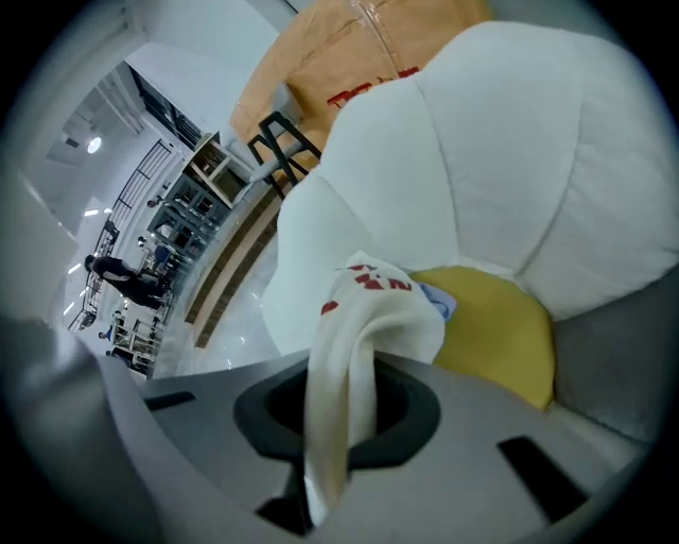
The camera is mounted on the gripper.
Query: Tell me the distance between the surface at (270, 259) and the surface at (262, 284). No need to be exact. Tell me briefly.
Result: 16 centimetres
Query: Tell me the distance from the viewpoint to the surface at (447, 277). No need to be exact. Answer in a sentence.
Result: The surface at (447, 277) sits about 22 centimetres away.
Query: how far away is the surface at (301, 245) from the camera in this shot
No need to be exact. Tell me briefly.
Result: 25 centimetres from the camera.
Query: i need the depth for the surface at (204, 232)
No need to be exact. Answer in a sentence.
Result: It's roughly 138 centimetres from the lens.
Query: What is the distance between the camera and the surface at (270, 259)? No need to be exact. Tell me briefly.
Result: Roughly 93 centimetres from the viewpoint.
